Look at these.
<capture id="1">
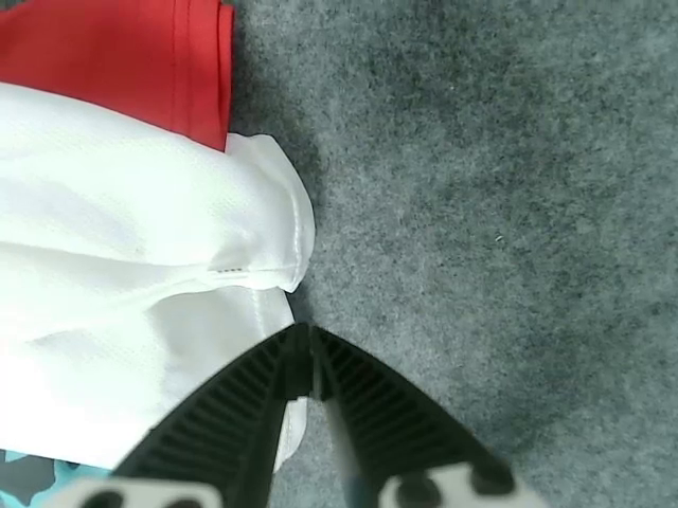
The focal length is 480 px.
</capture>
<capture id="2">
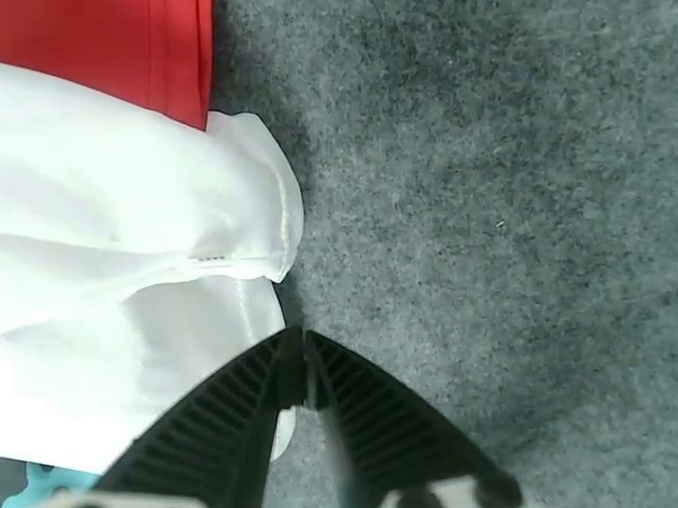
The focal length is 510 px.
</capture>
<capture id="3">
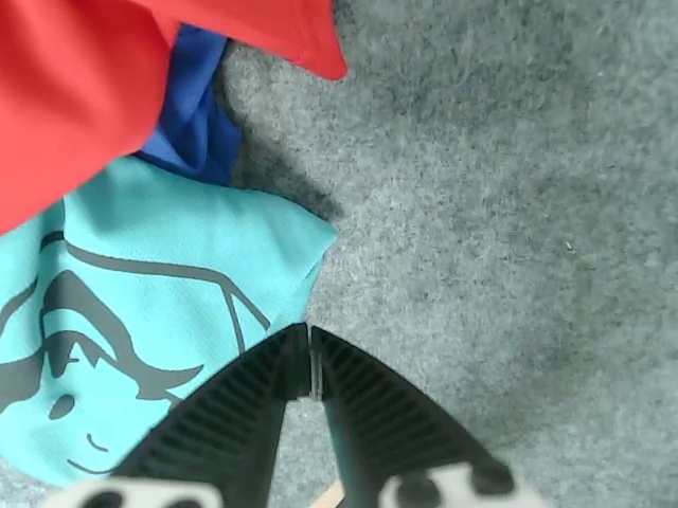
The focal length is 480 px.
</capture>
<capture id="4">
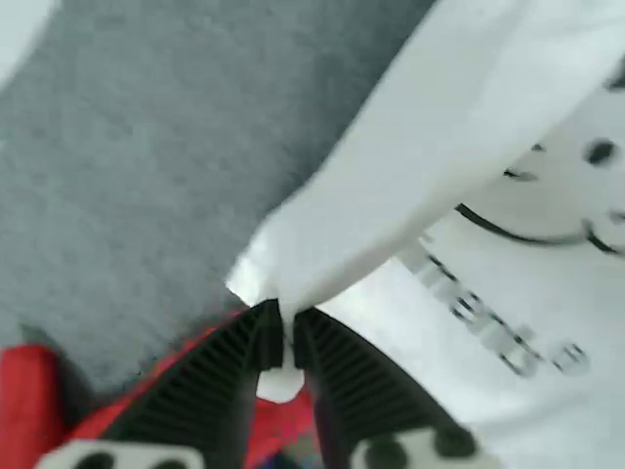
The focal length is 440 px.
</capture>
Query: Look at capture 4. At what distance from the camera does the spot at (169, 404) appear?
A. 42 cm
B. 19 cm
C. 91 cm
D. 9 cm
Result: D. 9 cm
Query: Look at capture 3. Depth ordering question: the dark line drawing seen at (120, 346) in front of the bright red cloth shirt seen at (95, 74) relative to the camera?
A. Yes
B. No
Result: B. No
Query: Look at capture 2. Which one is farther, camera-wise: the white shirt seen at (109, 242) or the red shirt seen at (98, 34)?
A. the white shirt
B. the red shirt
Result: B. the red shirt
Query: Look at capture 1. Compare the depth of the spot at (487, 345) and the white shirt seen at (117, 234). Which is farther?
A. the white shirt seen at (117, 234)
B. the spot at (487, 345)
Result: B. the spot at (487, 345)
